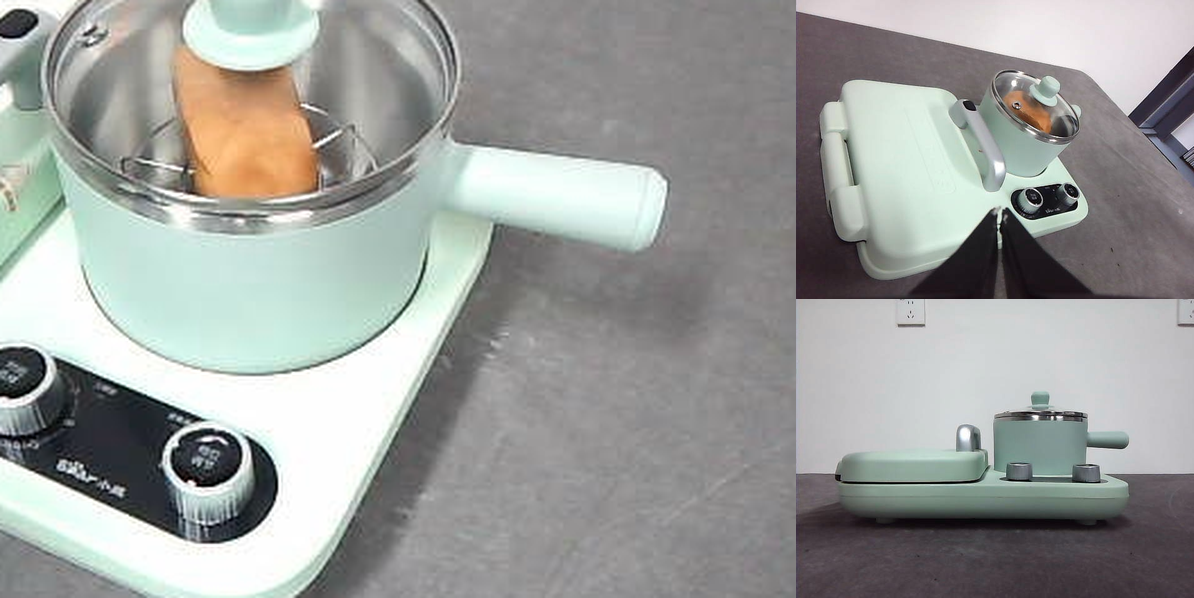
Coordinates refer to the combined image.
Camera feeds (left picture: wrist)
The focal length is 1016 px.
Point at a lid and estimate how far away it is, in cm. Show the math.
Location: (252, 55)
Endpoints: (44, 83), (458, 83)
Apparent size = 458 - 44 = 414 px
Real size ≈ 15.3 cm
Depth = focal length · real size / apparent size = 1016 · 15.3 / 414 = 37.5 cm
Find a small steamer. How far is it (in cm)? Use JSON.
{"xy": [274, 270], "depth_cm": 36.2}
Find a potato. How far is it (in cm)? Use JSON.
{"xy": [243, 127], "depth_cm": 38.1}
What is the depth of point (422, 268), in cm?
42.6
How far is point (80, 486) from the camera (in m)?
0.382
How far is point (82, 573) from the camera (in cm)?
42.4
